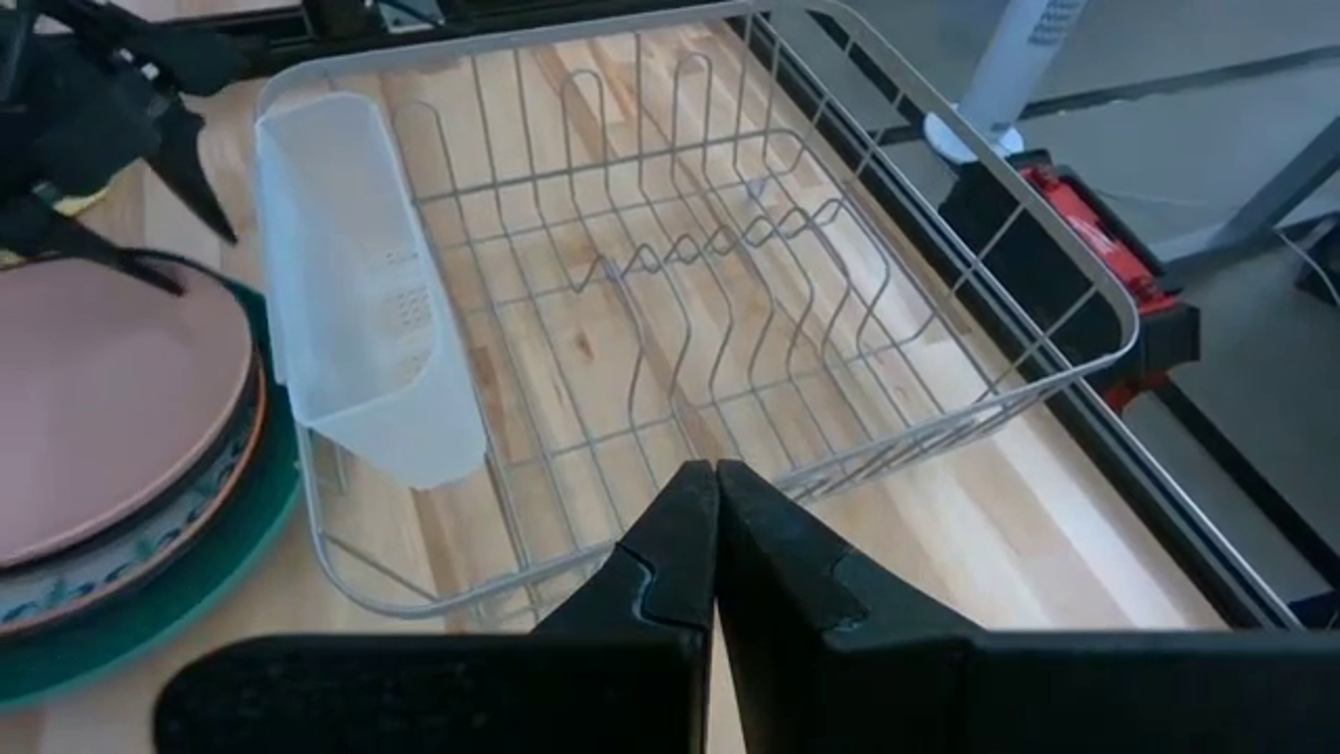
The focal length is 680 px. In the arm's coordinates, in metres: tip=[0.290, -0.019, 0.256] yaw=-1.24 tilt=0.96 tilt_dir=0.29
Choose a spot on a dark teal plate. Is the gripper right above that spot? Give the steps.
Dark teal plate: at (57, 658)
Where the gripper would land: (654, 722)
Offset right in the image ≈ -0.269 m
Offset up in the image ≈ 0.018 m
Image right, in the arm's axes = (cos(yaw), sin(yaw)) = (cos(-1.24), sin(-1.24)) = (0.325, -0.946)
Image up, in the arm's axes = (-sin(yaw), cos(yaw)) = (0.946, 0.325)
Move = offset right × image right + offset up × image up = -0.269 × (0.325, -0.946) + 0.018 × (0.946, 0.325) = (-0.070, 0.260) m
Target = tip + move = (0.290, -0.019) + (-0.070, 0.260) = (0.220, 0.241) m
Length of the move = √((-0.070)² + 0.260²) = 0.269 m
Lined up (within 0.02 m)? 0.269 ≥ 0.02, so no
